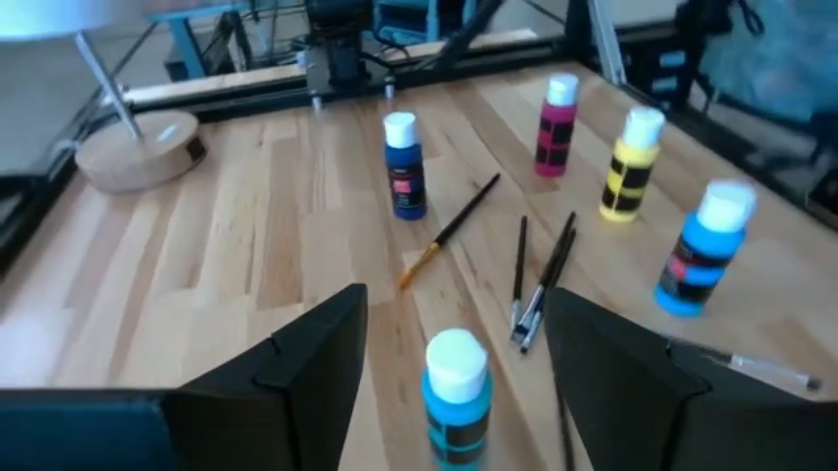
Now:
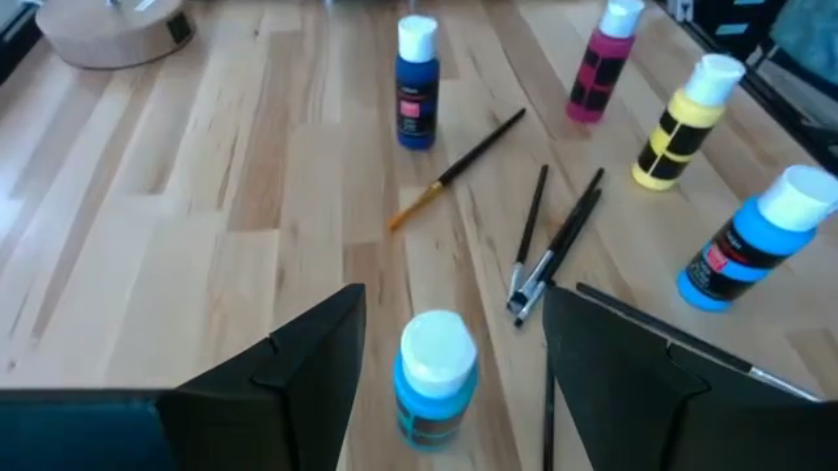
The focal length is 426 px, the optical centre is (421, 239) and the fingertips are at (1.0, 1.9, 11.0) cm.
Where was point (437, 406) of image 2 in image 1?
[464, 409]
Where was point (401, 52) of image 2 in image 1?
[388, 142]
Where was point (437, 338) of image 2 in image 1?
[454, 346]
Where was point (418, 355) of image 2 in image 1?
[440, 362]
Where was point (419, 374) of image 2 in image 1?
[443, 378]
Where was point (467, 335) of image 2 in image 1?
[476, 345]
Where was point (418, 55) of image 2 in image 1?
[403, 142]
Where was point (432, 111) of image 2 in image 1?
[421, 186]
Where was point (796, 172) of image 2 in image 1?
[716, 185]
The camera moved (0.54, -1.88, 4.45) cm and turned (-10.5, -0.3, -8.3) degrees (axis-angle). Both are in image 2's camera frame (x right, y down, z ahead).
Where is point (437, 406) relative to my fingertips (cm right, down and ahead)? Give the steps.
In image 1: (464, 409)
Lens distortion: small
Corrected for the turn = (464, 409) rotated by (10.5, 0.3, 8.3) degrees = (446, 328)
Parallax in y = 328 - 406 = -78 px
Pixels from centre = 328 - 239 = 89 px
Depth = (focal length · move down - pixels from centre · move ahead) / parallax = (426 · (-1.88) - 89 · 4.45) / (-78) = (-800.88 - 396.05) / (-78) = -1196.93 / (-78) = 15.3 cm
Right of the camera = (x - centre x) · depth / focal length = (437 - 421) · 15.3 / 426 = 0.6 cm
Down from the camera = (y - centre y) · depth / focal length = (406 - 239) · 15.3 / 426 = 6.0 cm
Offset = (right, down, depth) - fingertips = (0.6, 6.0, 15.3) - (1.0, 1.9, 11.0) = (-0.4, 4.1, 4.3) cm
Between the fingers? no
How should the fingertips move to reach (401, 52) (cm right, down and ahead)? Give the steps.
In image 1: (388, 142)
Lens distortion: small
Corrected for the turn = (388, 142) rotated by (10.5, 0.3, 8.3) degrees = (409, 52)
Parallax in x = 409 - 401 = 8 px, too small to triangulate
Depth by eye ≈ 29.7 cm
Right of the camera = (x - centre x) · depth / focal length = (401 - 421) · 29.7 / 426 = -1.4 cm
Down from the camera = (y - centre y) · depth / focal length = (52 - 239) · 29.7 / 426 = -13.0 cm
Offset = (right, down, depth) - fingertips = (-1.4, -13.0, 29.7) - (1.0, 1.9, 11.0) = (-2.4, -14.9, 18.7) cm
Between the fingers? no
